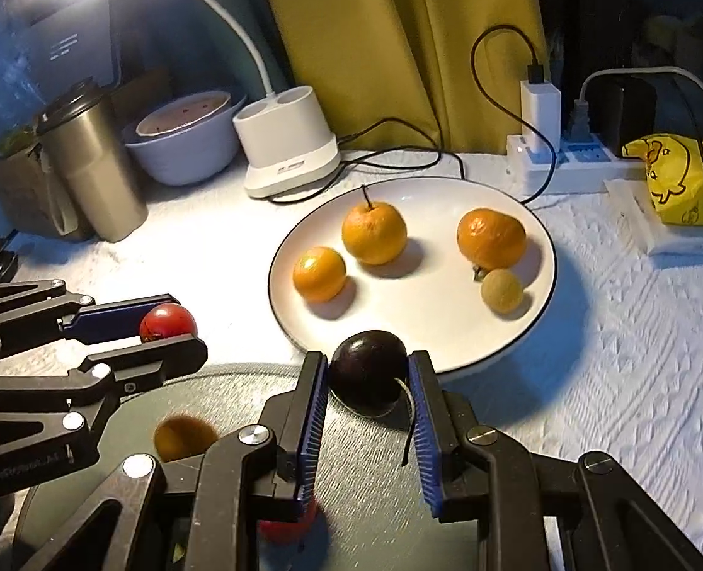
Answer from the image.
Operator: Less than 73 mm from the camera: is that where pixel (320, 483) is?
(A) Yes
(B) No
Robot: B
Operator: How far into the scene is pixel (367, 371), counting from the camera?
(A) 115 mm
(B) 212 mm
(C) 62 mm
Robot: A
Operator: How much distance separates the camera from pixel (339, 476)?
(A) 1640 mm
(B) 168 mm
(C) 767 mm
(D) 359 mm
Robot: B
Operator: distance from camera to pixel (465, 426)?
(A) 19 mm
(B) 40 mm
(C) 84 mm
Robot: C
